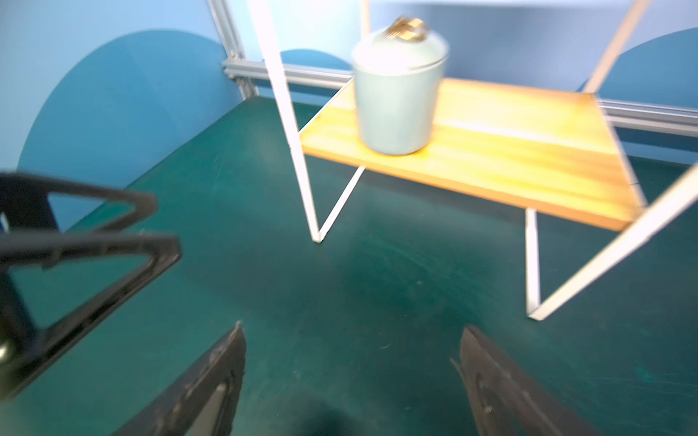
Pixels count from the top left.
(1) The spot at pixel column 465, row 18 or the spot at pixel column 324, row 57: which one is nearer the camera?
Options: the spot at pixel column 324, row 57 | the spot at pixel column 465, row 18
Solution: the spot at pixel column 465, row 18
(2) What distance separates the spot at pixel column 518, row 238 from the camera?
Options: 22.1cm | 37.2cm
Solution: 37.2cm
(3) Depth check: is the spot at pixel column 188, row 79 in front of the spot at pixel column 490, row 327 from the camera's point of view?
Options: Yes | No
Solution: No
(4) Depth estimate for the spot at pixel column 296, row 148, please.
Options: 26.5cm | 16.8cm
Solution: 26.5cm
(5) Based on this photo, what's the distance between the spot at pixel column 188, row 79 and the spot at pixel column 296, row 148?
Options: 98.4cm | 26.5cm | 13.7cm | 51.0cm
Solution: 51.0cm
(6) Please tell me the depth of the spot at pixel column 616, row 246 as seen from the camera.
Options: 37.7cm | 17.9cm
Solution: 17.9cm
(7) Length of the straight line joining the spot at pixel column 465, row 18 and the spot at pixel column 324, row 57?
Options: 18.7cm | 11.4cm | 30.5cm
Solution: 30.5cm
